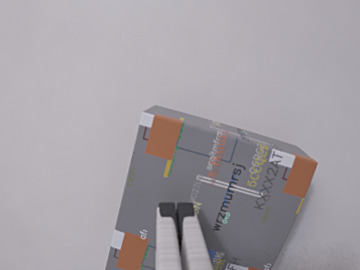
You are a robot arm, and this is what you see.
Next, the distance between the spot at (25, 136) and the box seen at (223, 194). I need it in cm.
13.1
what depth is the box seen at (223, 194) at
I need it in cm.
13.5
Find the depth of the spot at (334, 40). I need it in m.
0.153
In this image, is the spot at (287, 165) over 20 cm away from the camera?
No
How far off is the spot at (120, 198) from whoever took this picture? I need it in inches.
7.1
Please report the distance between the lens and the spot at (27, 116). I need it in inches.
6.9
